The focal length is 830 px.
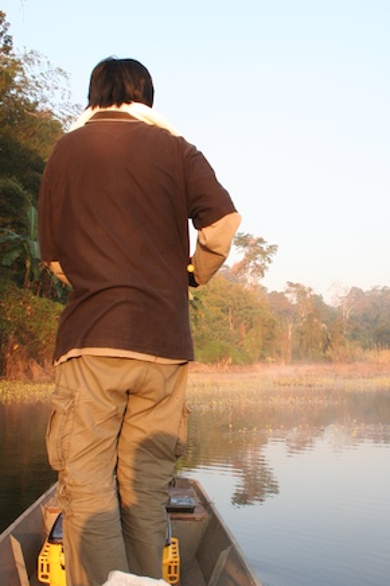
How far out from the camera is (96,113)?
2811 millimetres

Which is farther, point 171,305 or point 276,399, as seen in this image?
point 276,399

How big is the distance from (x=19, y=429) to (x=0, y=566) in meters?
9.44

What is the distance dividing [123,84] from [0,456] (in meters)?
7.97

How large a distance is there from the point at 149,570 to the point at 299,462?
7300mm

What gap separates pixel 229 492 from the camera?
26.3 feet

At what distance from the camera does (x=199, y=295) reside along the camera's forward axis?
33789 millimetres

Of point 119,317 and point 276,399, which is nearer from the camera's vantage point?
point 119,317

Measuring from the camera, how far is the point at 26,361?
23.1 m

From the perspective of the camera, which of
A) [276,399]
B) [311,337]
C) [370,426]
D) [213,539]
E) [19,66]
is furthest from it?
[311,337]

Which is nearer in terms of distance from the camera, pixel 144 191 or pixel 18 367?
pixel 144 191

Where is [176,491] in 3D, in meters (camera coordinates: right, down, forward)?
(-0.12, 1.26, 5.32)

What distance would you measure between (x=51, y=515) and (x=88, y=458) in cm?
200

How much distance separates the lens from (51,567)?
138 inches

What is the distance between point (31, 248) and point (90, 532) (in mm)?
21107

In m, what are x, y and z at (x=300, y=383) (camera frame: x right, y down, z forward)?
(3.34, 2.85, 26.20)

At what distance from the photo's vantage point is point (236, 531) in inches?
252

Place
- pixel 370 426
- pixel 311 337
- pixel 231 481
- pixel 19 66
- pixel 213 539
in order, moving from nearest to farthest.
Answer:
pixel 213 539 < pixel 231 481 < pixel 370 426 < pixel 19 66 < pixel 311 337

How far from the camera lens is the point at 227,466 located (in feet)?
31.2

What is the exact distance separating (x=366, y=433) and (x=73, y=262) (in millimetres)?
10644

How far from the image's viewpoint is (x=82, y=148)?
8.78ft

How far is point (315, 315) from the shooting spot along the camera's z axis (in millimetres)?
43946

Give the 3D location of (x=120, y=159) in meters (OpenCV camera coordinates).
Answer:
(-0.23, -0.42, 2.62)
